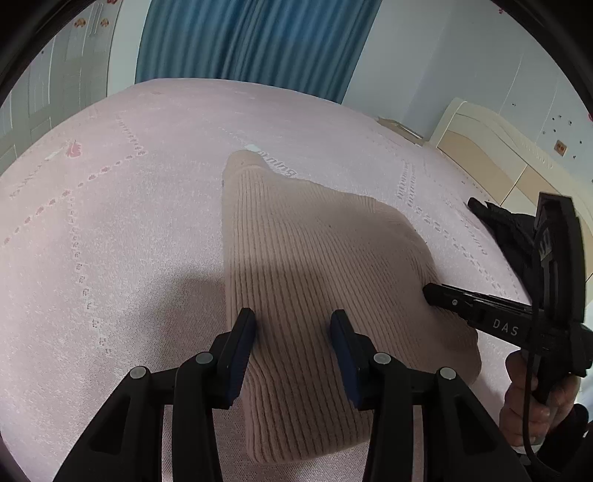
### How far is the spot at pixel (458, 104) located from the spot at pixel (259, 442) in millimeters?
2137 mm

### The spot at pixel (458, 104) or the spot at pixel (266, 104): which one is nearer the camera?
The spot at pixel (266, 104)

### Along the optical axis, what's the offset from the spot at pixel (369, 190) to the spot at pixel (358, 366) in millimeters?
-329 mm

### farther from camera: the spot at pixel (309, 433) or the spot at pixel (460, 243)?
The spot at pixel (460, 243)

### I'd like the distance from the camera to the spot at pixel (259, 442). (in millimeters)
77 mm

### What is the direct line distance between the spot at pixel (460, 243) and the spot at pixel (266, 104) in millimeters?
748 mm

